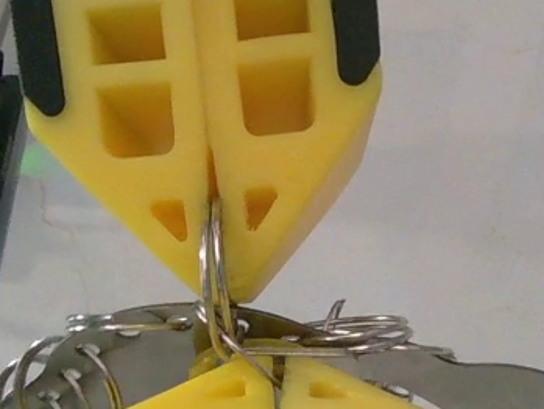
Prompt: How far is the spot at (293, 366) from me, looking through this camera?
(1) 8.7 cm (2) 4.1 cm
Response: 1

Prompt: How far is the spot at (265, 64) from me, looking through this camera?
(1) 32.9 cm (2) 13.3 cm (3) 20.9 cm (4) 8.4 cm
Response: 4

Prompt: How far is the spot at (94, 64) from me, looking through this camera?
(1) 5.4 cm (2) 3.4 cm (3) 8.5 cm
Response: 3

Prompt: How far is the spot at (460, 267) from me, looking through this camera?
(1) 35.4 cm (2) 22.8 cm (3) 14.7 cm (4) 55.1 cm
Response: 1

